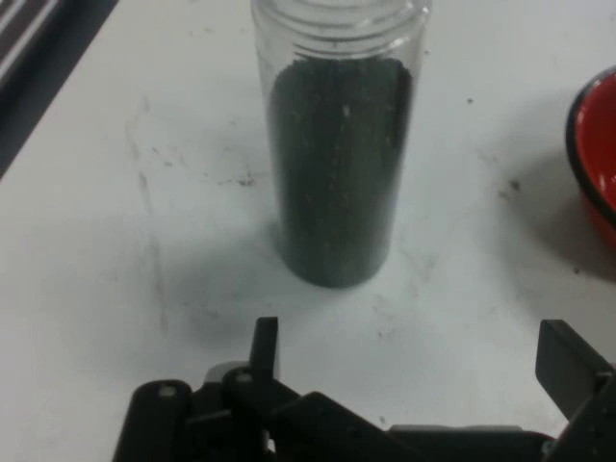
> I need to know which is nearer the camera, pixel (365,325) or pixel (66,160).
pixel (365,325)
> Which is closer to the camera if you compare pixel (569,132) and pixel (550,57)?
pixel (569,132)
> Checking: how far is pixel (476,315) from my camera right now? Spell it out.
thirty-two centimetres
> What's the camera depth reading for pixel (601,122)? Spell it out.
thirty-four centimetres
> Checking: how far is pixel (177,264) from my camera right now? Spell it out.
thirty-four centimetres
